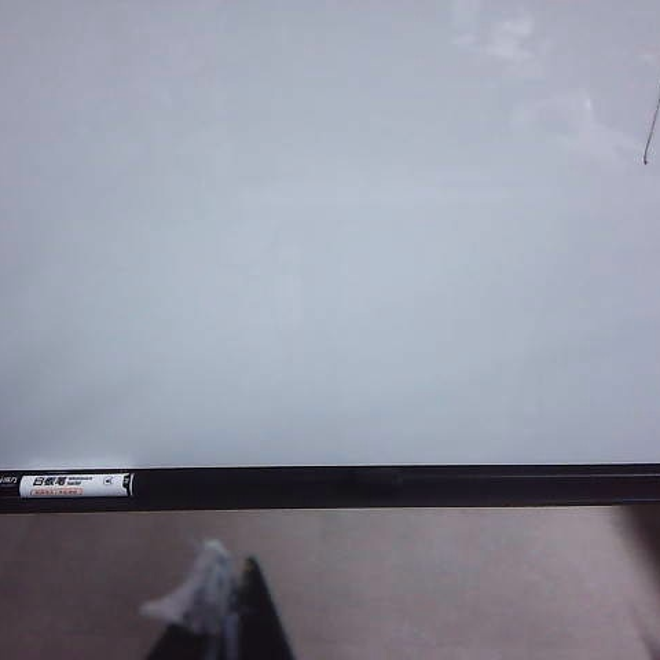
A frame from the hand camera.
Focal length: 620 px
Q: How far away is the whiteboard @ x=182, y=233 from the hand's fingertips?
[a] 20.2 centimetres [b] 13.3 centimetres [c] 8.8 centimetres [d] 30.6 centimetres
A: d
